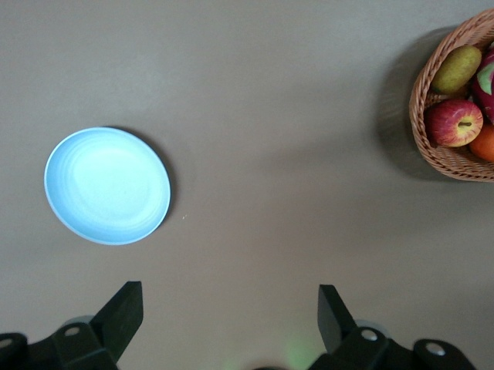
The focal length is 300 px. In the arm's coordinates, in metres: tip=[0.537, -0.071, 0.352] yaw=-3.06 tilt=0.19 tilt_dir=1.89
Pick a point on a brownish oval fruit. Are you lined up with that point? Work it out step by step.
Brownish oval fruit: at (456, 68)
Spot straight below the gripper: (233, 168)
Offset right in the image ≈ 0.314 m
Offset up in the image ≈ 0.148 m
Image right, in the arm's axes = (cos(yaw), sin(yaw)) = (cos(-3.06), sin(-3.06)) = (-0.997, -0.082)
Image up, in the arm's axes = (-sin(yaw), cos(yaw)) = (0.082, -0.997)
Move = offset right × image right + offset up × image up = 0.314 × (-0.997, -0.082) + 0.148 × (0.082, -0.997) = (-0.301, -0.173) m
New position = tip + move = (0.537, -0.071) + (-0.301, -0.173) = (0.236, -0.244) m
Distance to move = √((-0.301)² + (-0.173)²) = 0.347 m
Lined up (within 0.02 m)? 0.347 ≥ 0.02, so no
